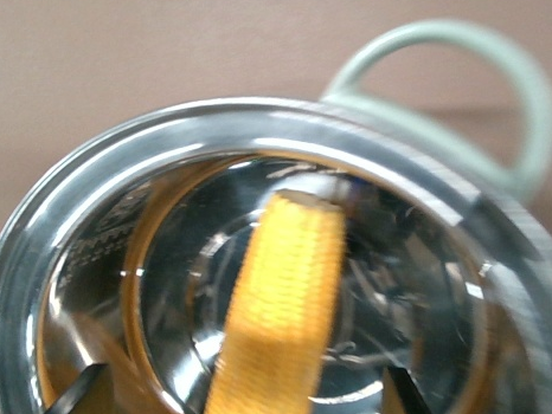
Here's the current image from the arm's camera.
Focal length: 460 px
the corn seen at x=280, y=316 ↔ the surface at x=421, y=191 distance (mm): 73
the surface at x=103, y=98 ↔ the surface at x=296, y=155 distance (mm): 200
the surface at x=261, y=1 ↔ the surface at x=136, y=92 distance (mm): 98
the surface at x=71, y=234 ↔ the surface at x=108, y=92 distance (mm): 150
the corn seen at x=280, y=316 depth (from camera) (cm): 17.8
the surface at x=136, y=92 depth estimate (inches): 11.7
